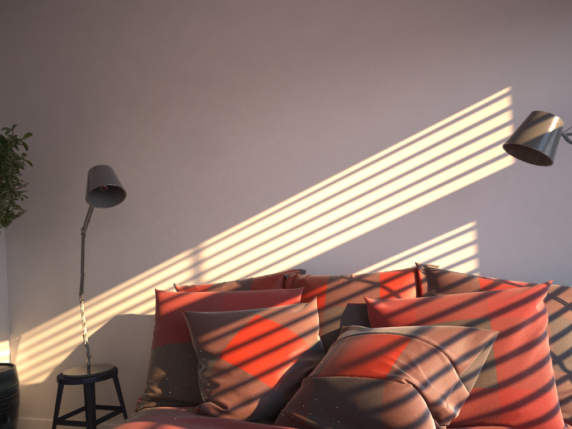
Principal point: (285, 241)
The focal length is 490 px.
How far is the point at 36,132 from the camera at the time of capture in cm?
338

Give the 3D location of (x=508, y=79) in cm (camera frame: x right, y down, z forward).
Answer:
(108, -79, 241)

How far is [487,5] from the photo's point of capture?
2439 millimetres

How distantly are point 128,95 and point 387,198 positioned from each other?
1766mm

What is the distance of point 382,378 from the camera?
1.56 m

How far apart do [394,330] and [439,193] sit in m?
0.99

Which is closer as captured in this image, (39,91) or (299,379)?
(299,379)

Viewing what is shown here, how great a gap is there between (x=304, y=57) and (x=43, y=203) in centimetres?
200

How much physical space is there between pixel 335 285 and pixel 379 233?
43cm

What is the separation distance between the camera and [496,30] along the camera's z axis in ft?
7.96

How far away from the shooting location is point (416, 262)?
93.8 inches

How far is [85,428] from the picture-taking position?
10.6 feet

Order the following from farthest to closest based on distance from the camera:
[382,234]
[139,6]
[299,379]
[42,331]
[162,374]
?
[42,331] → [139,6] → [382,234] → [162,374] → [299,379]

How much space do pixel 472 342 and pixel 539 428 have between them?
0.33 meters

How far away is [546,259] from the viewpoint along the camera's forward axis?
7.74 feet

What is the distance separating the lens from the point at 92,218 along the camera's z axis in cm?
323

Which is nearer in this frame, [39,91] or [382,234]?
[382,234]

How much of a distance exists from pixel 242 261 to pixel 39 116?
1.79 metres

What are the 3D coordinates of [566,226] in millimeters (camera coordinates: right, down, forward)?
(1322, -72, 2330)

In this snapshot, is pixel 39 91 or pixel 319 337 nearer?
pixel 319 337

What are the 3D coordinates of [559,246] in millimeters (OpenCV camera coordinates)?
(1294, 21, 2340)

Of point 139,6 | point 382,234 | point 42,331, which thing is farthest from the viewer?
point 42,331

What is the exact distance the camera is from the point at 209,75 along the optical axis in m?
2.94
